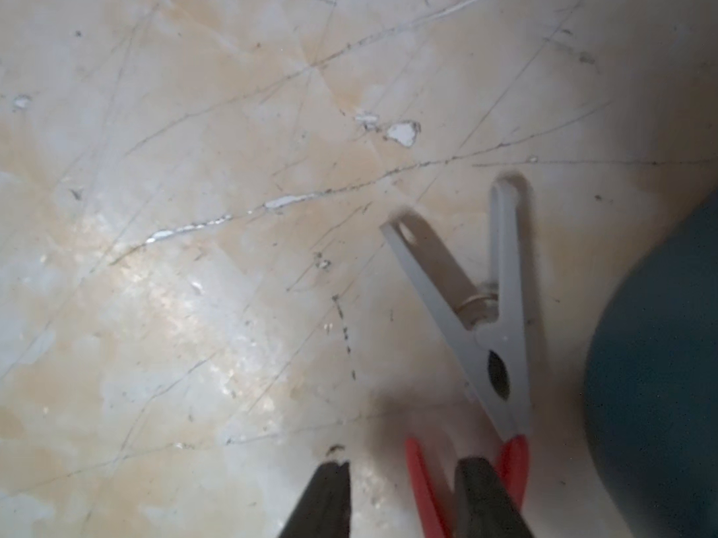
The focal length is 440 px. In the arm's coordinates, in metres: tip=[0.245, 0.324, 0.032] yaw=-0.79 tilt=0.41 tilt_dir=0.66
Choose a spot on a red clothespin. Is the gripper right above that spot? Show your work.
Red clothespin: at (426, 513)
Going straight down, the gripper lands at: (396, 450)
Gap right in the image ≈ 0.006 m
Gap up in the image ≈ -0.011 m
Image right, in the arm's axes = (cos(yaw), sin(yaw)) = (cos(-0.79), sin(-0.79)) = (0.704, -0.710)
Image up, in the arm's axes = (-sin(yaw), cos(yaw)) = (0.710, 0.704)
Move = gap right · image right + gap up · image up = 0.006 · (0.704, -0.710) + (-0.011) · (0.710, 0.704) = (-0.004, -0.012) m
Goal = tip + move = (0.245, 0.324) + (-0.004, -0.012) = (0.241, 0.312) m
Distance to move = √((-0.004)² + (-0.012)²) = 0.013 m
Lined up (within 0.02 m)? 0.013 < 0.02, so yes
